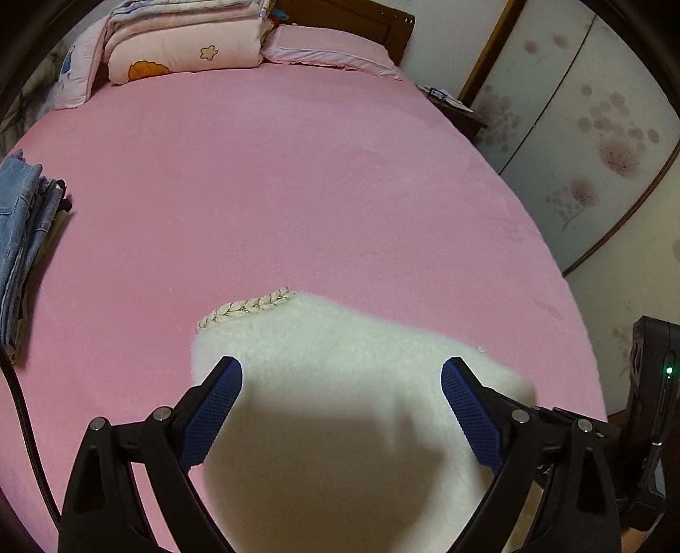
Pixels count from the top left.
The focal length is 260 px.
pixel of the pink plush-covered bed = (297, 191)
